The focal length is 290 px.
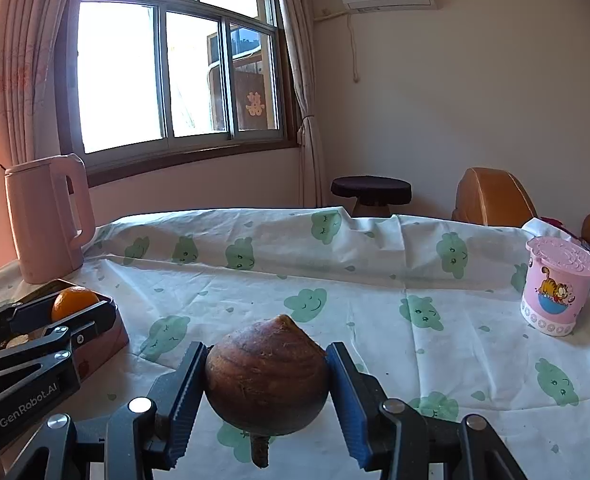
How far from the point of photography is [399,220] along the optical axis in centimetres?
39.4

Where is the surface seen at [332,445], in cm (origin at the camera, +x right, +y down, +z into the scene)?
(2.7, 12.7, 14.9)

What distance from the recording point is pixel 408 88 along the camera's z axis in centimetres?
205.1

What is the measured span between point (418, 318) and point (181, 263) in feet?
1.071

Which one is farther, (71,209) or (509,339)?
(71,209)

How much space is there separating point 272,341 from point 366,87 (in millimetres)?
2590

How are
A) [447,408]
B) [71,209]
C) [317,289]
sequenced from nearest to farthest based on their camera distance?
[447,408] → [317,289] → [71,209]

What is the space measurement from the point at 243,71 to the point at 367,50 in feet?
3.568

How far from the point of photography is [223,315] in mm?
290

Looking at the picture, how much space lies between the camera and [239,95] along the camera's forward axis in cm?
190.3

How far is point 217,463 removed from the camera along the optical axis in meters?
0.135

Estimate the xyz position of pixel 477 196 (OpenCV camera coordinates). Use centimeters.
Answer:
(84.2, -22.0, 115.1)

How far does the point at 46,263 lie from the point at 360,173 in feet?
7.934

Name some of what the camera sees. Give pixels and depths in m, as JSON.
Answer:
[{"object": "brown bulb-shaped fruit", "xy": [267, 376], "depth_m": 0.088}]

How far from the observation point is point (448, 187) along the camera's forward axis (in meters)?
2.150

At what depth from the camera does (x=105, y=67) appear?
102.6cm

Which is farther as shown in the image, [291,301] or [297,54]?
[297,54]

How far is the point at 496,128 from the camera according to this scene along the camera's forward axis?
1787 mm
